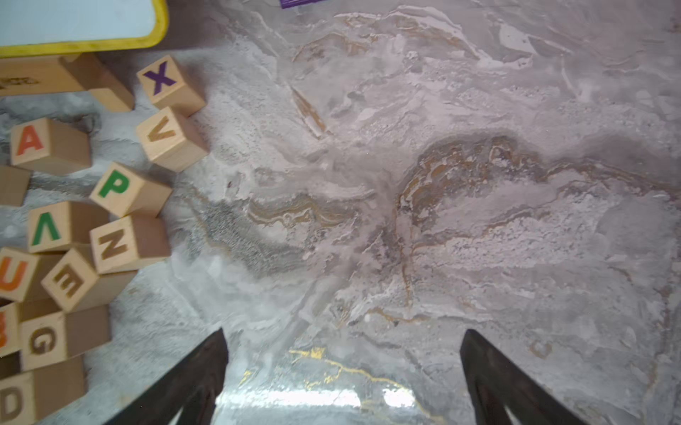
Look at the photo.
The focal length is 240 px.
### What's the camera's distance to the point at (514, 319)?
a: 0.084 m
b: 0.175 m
b

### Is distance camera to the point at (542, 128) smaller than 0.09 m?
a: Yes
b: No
b

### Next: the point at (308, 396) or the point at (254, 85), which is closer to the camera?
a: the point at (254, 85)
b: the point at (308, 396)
b

